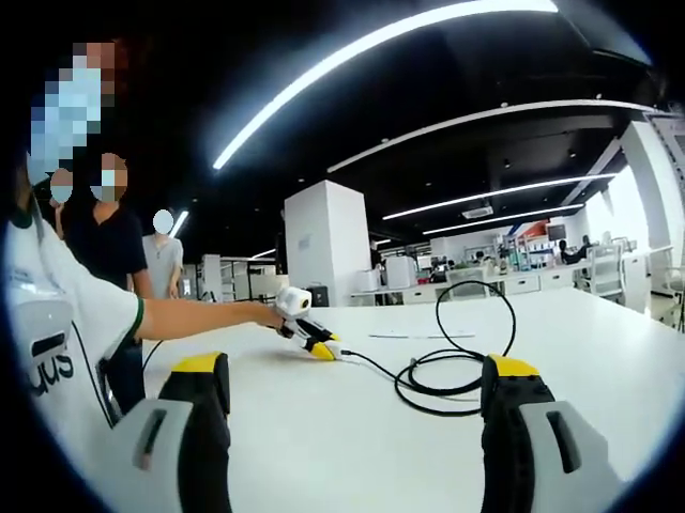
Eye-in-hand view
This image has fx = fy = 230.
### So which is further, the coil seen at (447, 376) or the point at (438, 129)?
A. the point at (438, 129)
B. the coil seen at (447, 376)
A.

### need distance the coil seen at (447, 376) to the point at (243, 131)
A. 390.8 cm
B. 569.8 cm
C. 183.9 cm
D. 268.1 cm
D.

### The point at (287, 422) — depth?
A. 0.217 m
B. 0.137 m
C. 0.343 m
A.

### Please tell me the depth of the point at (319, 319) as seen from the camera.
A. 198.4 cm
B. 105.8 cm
B.

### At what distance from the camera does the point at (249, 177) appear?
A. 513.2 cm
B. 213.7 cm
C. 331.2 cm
C.

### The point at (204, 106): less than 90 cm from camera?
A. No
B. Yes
A.

